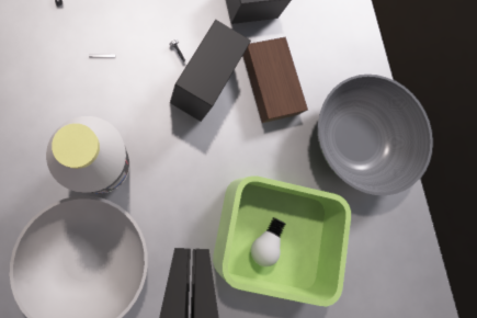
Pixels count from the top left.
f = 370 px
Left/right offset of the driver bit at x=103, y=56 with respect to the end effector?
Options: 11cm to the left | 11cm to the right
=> 11cm to the left
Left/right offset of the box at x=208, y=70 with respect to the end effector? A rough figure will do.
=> 1cm to the right
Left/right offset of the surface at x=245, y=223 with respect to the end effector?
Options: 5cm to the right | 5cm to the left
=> 5cm to the right
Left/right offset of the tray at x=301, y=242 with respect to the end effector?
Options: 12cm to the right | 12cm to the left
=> 12cm to the right
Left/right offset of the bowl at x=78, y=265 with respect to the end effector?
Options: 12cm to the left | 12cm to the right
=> 12cm to the left
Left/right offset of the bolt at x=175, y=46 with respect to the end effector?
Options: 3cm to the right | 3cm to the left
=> 3cm to the left
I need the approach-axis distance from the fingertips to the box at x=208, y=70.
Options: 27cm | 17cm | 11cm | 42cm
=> 27cm
